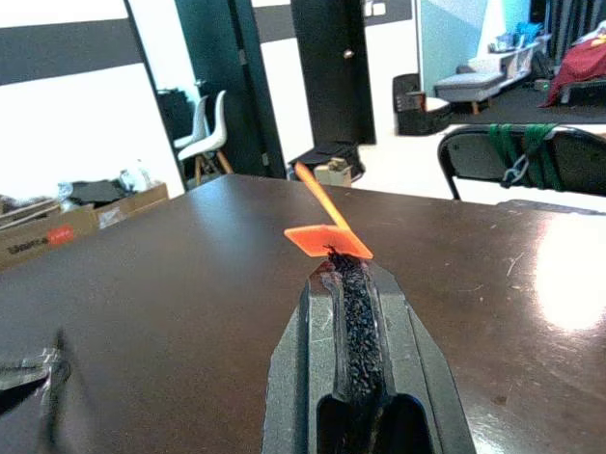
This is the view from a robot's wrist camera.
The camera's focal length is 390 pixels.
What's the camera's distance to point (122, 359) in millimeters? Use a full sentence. Relative to the camera, point (122, 359) sits at a depth of 390 millimetres.
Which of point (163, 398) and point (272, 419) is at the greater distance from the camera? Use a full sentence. Checking point (163, 398) against point (272, 419), the farther from the camera turns out to be point (163, 398).
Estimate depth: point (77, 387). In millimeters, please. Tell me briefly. Along the camera's viewing axis, point (77, 387) is 362 millimetres out.
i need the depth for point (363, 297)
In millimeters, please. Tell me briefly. The photo places point (363, 297) at a depth of 88 millimetres.
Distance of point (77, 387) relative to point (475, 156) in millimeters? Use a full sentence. The direct distance between point (475, 156) and point (77, 387) works out to 870 millimetres.
